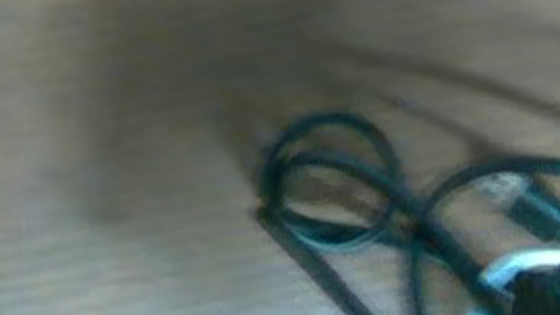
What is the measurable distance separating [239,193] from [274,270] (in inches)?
1.04

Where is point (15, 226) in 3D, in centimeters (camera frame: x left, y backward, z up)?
(8.6, -21.5, -2.2)

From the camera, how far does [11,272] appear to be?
8.42 inches

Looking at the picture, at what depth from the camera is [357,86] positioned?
8.89 inches

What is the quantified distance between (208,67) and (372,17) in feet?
0.19

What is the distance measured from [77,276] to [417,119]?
12.1cm

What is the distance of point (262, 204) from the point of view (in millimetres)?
220

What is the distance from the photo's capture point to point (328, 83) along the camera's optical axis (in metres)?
0.23

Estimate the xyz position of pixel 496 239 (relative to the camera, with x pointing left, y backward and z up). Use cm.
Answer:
(-6.8, -22.3, -2.5)

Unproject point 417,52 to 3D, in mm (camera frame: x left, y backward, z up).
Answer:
(-46, -228, 36)

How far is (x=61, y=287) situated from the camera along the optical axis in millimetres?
214

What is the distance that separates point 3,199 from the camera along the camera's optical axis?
0.709 ft

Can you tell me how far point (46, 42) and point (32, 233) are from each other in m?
0.06

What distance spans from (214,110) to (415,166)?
0.07 metres

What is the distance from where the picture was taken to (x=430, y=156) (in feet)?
0.74

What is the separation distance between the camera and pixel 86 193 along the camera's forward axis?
218 millimetres

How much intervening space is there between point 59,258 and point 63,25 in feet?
0.25

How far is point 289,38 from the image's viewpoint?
22.6 cm
